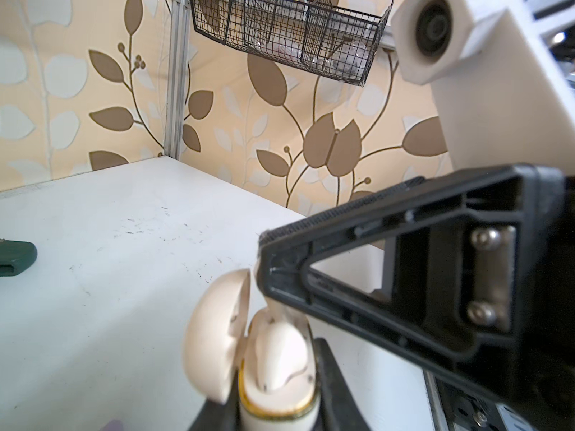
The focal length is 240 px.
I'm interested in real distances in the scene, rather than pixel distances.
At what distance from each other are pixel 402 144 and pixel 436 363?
1.943 feet

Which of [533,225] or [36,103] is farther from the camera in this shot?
[36,103]

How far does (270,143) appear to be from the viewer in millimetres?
675

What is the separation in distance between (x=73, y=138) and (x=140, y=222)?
0.254 m

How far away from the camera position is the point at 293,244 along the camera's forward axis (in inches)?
2.90

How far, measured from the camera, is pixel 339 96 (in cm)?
58.6

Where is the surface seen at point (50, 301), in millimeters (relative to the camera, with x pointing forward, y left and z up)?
(263, 267, -91)

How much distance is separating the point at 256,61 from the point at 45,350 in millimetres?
646

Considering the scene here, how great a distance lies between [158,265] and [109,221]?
136 millimetres

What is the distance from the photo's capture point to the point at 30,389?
0.199 metres

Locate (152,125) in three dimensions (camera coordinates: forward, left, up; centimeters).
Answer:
(66.9, 38.2, 23.8)

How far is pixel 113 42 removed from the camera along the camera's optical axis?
49.6cm

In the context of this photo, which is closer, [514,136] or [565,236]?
[565,236]

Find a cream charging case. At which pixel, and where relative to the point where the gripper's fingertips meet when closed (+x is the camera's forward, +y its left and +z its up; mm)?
(272,410), offset (-33, 0, 4)

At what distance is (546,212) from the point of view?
0.216ft

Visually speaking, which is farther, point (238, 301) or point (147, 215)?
point (147, 215)

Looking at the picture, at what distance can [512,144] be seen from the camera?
0.302 ft

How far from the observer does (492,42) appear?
0.085 meters
